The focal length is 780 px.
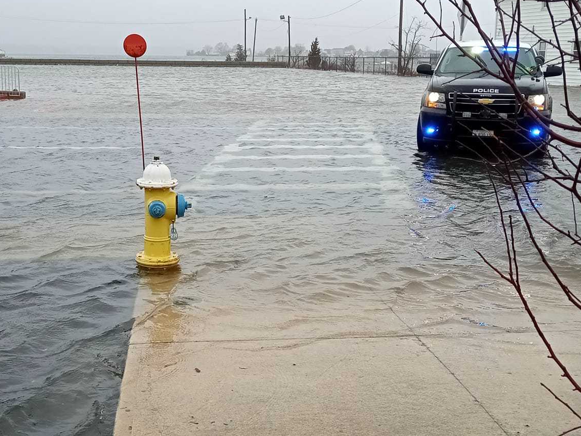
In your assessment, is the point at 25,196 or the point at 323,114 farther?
the point at 323,114

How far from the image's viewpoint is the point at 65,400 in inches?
161

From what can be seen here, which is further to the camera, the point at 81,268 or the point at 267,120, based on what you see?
the point at 267,120

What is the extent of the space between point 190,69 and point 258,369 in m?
62.8

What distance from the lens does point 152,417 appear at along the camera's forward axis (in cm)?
373

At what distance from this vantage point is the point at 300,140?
1619cm

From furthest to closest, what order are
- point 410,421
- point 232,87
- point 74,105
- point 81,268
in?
1. point 232,87
2. point 74,105
3. point 81,268
4. point 410,421

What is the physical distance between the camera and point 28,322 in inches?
209

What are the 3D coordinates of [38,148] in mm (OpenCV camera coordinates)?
(-4798, -1326, 14756)

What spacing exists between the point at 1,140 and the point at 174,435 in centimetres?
1374

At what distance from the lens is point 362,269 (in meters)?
6.61

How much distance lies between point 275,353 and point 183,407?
2.91 ft

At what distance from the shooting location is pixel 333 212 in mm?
9063

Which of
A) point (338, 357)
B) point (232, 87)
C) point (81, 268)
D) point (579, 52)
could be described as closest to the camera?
point (579, 52)

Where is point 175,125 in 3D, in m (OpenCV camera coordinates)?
(-2.85, -2.29, 19.26)

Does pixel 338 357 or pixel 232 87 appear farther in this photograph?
pixel 232 87

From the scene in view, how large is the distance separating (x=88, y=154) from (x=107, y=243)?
6.73m

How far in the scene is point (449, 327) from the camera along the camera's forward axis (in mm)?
5117

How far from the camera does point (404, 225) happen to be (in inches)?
329

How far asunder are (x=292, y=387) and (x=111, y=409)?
94 centimetres

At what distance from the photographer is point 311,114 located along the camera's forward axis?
2240 centimetres

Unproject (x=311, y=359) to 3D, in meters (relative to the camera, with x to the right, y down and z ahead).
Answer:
(0.12, 0.82, 4.50)

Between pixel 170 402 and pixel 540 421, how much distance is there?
5.87 feet
